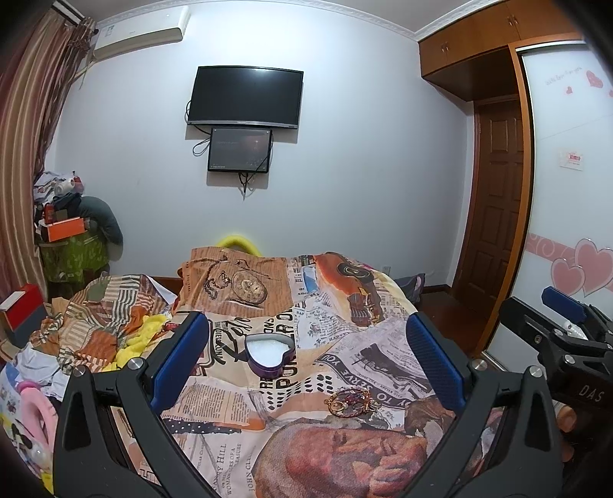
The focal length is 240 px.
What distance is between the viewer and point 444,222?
1963 millimetres

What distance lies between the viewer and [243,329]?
0.52 m

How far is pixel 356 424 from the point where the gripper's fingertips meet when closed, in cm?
23.8

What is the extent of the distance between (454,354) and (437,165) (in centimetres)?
217.4

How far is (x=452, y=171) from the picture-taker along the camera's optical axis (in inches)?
72.30

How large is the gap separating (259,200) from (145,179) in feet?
2.77

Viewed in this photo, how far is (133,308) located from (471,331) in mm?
2232

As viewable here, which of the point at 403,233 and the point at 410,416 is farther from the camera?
the point at 403,233

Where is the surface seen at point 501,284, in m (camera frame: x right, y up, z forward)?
(1.631, -0.321, 1.459)

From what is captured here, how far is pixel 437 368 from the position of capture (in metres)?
0.08

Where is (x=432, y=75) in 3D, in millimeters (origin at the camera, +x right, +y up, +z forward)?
(1071, 1464, 1398)

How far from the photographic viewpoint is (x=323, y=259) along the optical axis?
3.381 ft

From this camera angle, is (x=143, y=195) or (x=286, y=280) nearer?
(x=286, y=280)

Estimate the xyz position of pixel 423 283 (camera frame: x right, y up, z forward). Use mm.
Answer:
(921, -294, 1694)

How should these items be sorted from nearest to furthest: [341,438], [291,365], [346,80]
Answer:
[341,438]
[291,365]
[346,80]

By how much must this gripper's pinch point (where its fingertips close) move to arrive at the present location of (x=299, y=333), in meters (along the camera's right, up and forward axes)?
(-0.018, -0.163, 0.381)

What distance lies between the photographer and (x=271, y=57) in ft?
4.12

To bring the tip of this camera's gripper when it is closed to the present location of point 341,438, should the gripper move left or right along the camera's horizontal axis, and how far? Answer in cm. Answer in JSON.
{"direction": "right", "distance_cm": 4.2}

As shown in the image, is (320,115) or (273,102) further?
(320,115)

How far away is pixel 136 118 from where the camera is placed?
114.7 cm

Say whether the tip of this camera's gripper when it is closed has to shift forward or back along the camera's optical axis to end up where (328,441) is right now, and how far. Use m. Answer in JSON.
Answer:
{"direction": "forward", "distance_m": 0.080}

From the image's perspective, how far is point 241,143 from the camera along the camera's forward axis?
133.7 cm

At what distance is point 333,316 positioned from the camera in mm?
576

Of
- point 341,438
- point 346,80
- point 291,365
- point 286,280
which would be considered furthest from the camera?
point 346,80

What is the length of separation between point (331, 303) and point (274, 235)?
1031 mm

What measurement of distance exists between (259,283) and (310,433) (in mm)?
612

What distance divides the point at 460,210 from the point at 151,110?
2.80 meters
